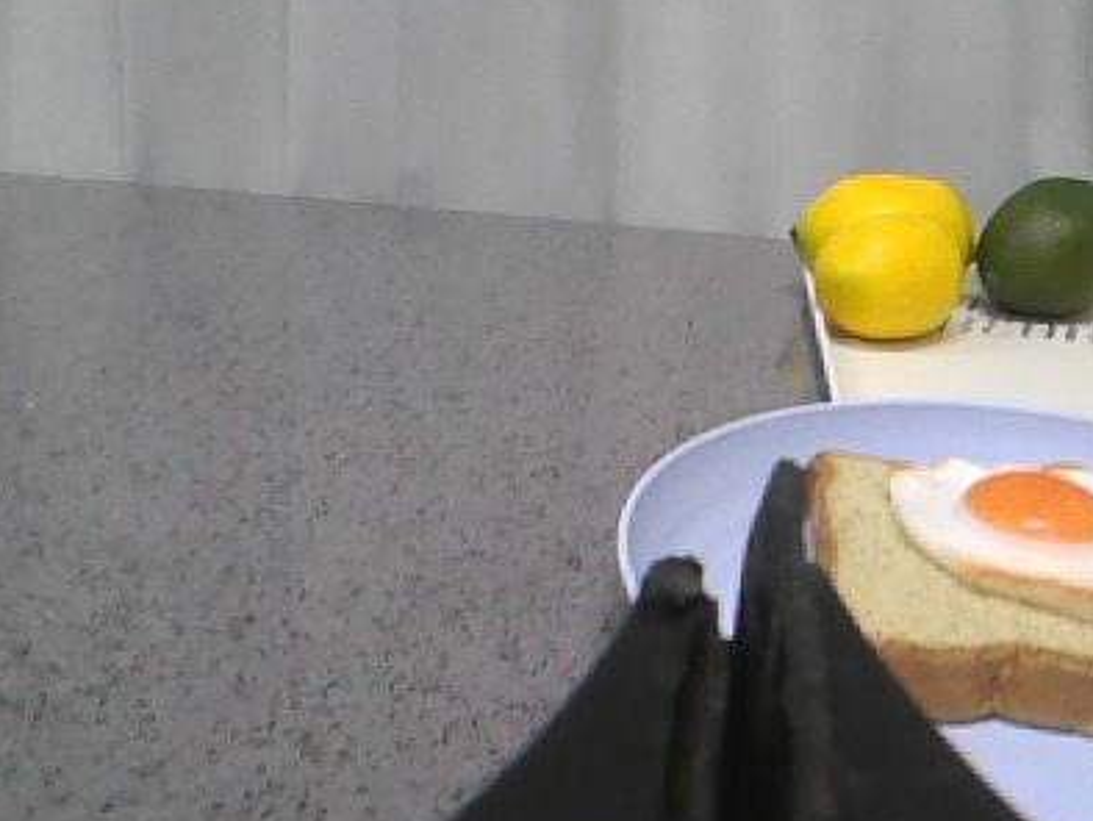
1. Suppose I rotate this shot 90° counterclockwise to make it portrait. Will the yellow lemon at (889,270) sit lower or higher in the frame than the green fruit at (1055,245)?
lower
2. To swap the places of the green fruit at (1055,245) and the yellow lemon at (889,270), which way in the image must the green fruit at (1055,245) move, right or left?
left
